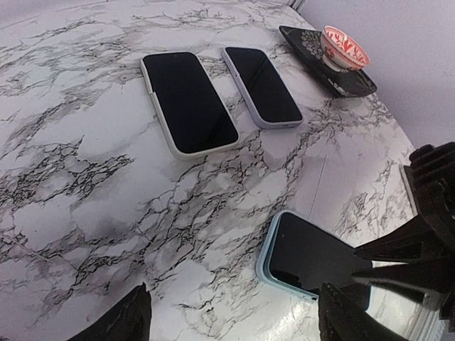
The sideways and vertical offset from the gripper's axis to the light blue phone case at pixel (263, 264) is 1.1 inches to the right and 2.8 inches down.
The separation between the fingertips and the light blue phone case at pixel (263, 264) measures 4.6 inches.
